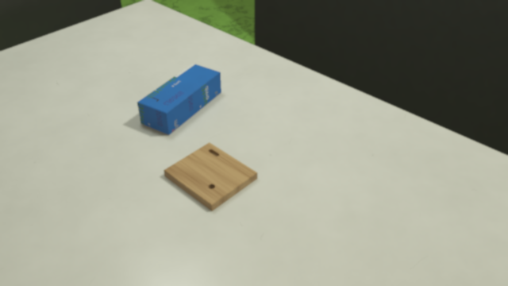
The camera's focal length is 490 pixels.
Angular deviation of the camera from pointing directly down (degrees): 52
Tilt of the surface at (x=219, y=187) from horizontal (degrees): 1
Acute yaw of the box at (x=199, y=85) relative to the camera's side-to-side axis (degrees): 59
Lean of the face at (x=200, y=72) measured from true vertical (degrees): 90
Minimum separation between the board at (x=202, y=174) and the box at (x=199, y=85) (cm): 4.8
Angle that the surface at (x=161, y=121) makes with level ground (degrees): 90
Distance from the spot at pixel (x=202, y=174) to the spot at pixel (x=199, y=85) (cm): 12.9
